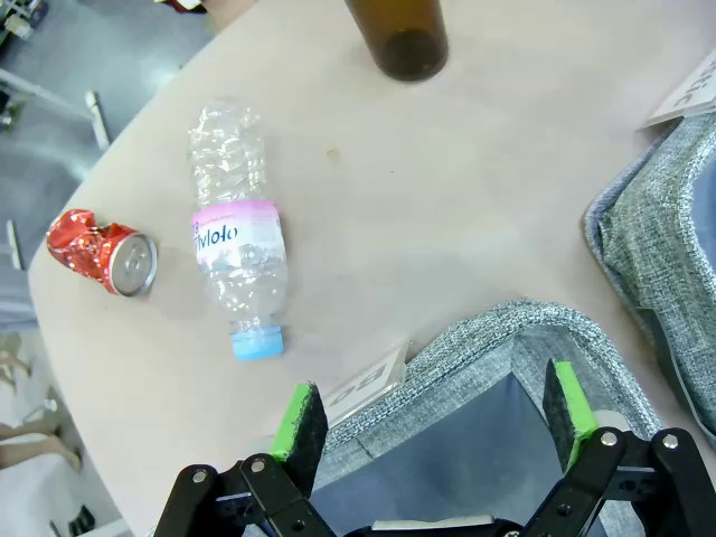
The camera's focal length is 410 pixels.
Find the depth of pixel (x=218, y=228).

about 22.9 centimeters

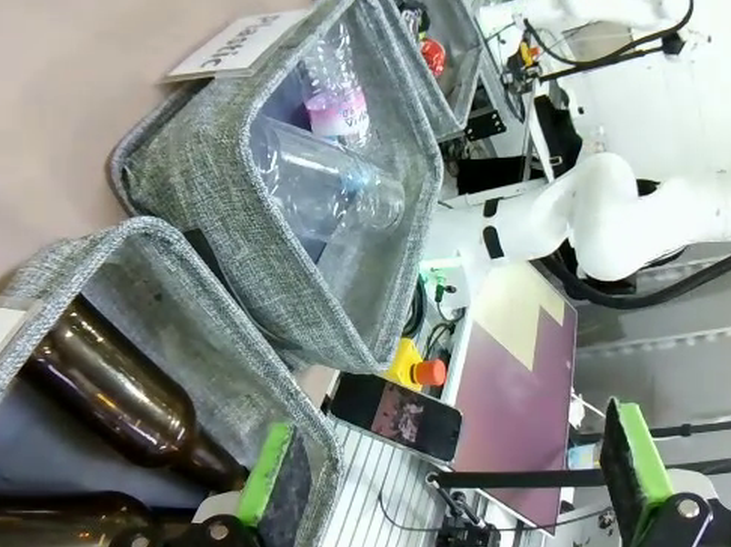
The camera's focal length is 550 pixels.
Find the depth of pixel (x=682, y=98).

about 245.0 centimeters

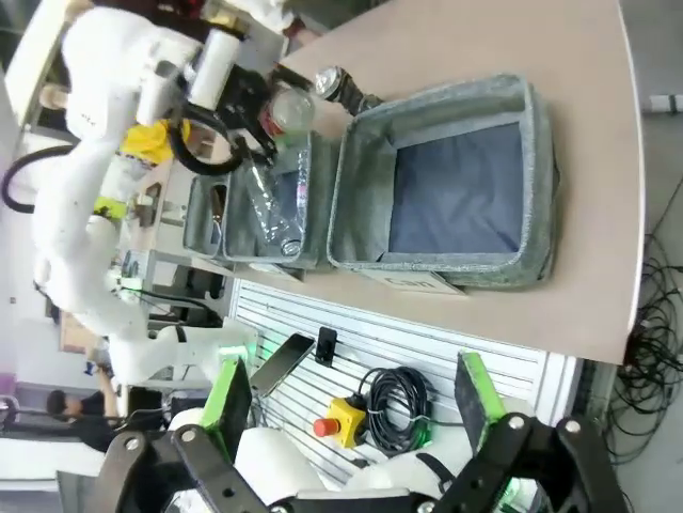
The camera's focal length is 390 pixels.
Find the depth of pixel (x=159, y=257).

about 231.3 centimeters

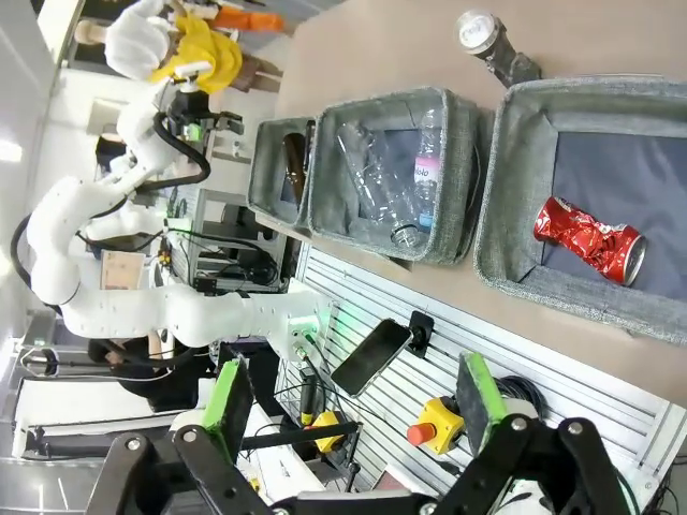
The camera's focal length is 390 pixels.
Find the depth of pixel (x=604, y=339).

about 34.3 centimeters

